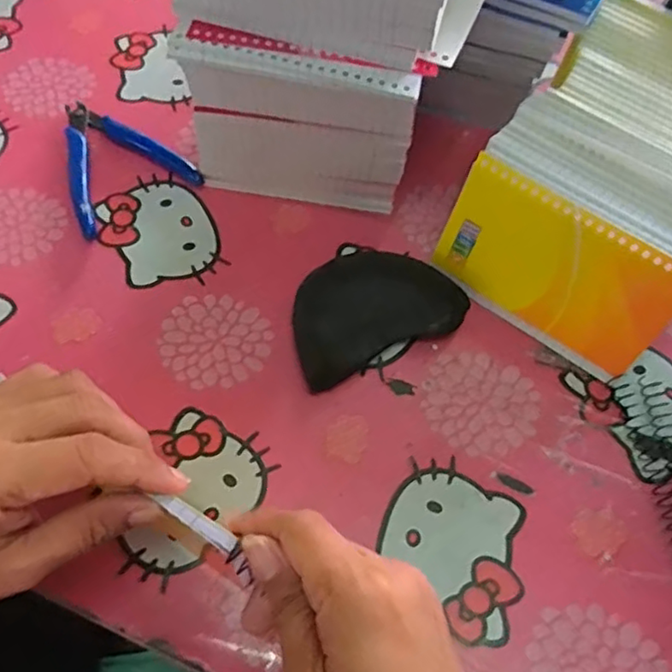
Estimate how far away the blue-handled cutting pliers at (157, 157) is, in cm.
42.3
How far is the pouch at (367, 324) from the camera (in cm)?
36.9
